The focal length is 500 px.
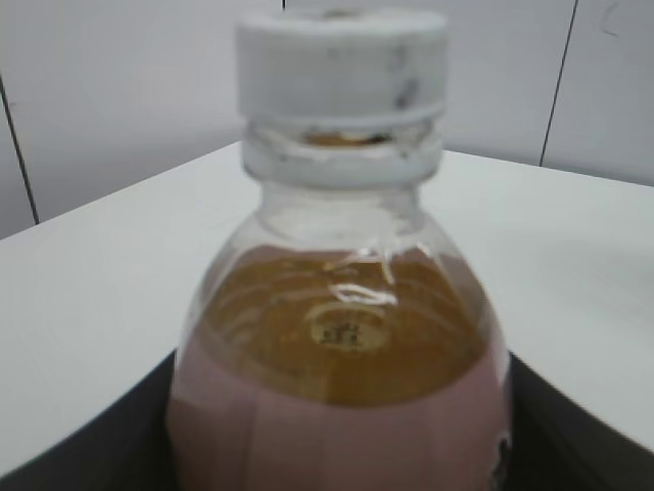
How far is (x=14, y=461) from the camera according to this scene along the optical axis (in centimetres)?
23.2

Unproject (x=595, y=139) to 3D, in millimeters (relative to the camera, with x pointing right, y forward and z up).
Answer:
(292, 552, 97)

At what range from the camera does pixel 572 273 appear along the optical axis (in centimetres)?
38.6

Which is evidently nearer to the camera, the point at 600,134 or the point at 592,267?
the point at 592,267

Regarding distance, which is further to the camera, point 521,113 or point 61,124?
point 521,113

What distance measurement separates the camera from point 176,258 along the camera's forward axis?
0.388 meters

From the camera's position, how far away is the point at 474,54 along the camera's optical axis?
0.573 metres

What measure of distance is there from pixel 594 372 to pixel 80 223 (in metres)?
0.401

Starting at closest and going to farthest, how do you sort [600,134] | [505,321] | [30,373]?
1. [30,373]
2. [505,321]
3. [600,134]

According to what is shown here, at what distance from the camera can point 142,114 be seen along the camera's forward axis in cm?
56.1

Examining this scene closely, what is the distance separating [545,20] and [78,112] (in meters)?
0.486

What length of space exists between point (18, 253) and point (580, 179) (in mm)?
546

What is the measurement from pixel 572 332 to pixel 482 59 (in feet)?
1.171

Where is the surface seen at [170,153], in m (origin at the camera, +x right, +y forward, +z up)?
(-0.188, 0.605, 0.090)

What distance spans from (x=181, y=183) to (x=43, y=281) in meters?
0.184

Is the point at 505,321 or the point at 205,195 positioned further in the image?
the point at 205,195

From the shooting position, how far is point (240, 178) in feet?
1.731

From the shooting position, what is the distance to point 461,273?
0.371 meters

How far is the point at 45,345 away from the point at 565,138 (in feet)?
1.758

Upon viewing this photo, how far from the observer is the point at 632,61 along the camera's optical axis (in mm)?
508

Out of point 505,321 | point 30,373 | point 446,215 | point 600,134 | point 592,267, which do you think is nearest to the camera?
point 30,373

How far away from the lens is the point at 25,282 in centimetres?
35.6

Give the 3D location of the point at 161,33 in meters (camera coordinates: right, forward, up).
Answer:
(-0.179, 0.549, 0.212)
